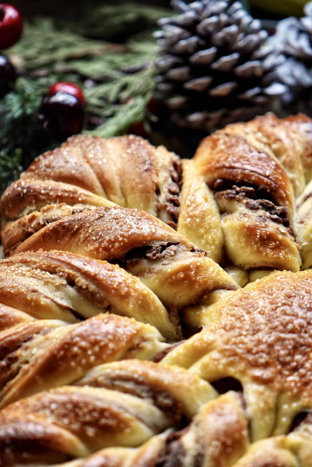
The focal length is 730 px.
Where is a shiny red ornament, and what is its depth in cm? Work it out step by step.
Location: (62, 115)
Edge pixels: (49, 95), (73, 134)
Span in the image = √((73 − 49)² + (134 − 95)²) = 46 px
Real span ≈ 2.3 cm
Depth = focal length × real span ÷ span in the image = 730 × 2.3 ÷ 46 = 36.5 cm
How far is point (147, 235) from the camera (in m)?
0.271
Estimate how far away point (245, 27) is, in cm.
39.2
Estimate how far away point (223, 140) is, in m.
0.314
